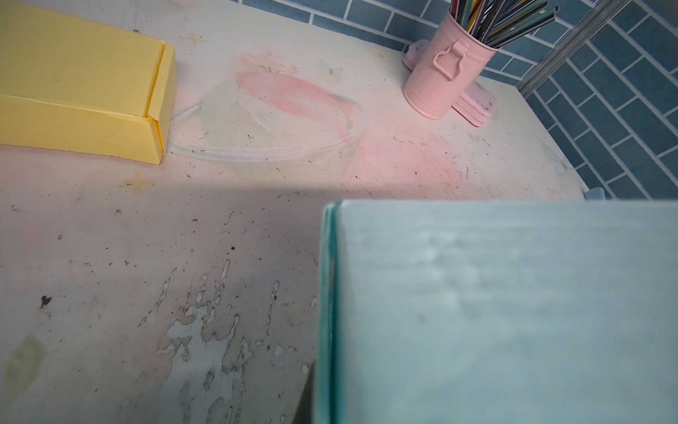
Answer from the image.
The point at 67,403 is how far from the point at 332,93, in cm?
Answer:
around 40.4 centimeters
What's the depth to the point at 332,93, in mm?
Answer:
around 365 millimeters
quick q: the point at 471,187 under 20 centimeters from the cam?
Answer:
no
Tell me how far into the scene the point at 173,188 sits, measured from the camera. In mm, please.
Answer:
around 220 millimeters
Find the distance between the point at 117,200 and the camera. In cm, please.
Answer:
around 20.0 centimeters
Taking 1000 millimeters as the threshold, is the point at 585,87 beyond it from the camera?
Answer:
no
